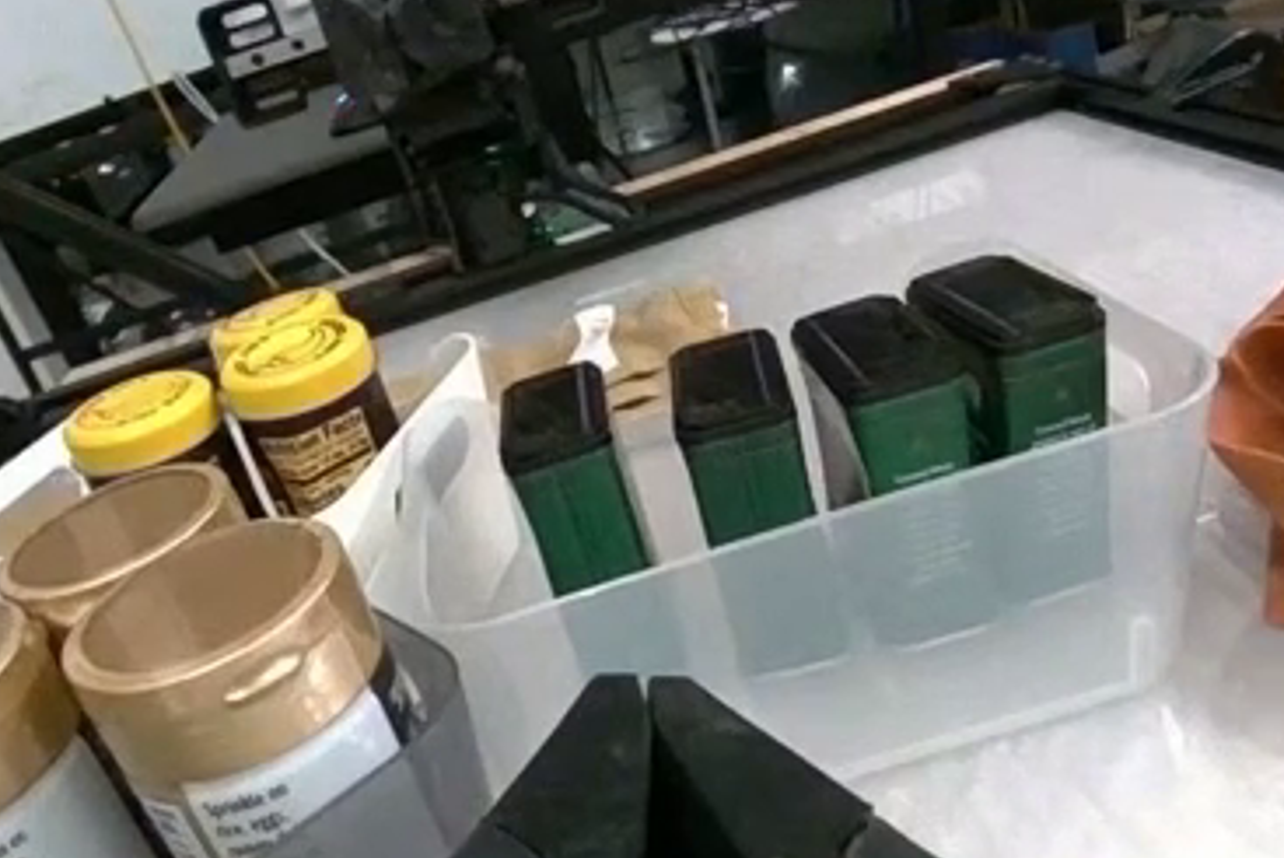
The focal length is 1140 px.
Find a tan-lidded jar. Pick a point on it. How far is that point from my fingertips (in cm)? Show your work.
Where the fingertips would meet: at (653, 727), depth ≈ 10.9 cm
Tan-lidded jar: at (239, 684), depth ≈ 20.3 cm
Ahead = object depth - fingertip depth = 20.3 - 10.9 = 9.4 cm
Right of the fingertips ≈ -6.5 cm
Down from the fingertips ≈ 0.9 cm
Total distance = √(ahead² + right² + down²) = √(9.4² + (-6.5)² + 0.9²) = 11.5 cm
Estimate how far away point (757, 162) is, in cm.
78.5
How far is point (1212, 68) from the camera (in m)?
0.605
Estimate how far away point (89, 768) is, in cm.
23.9
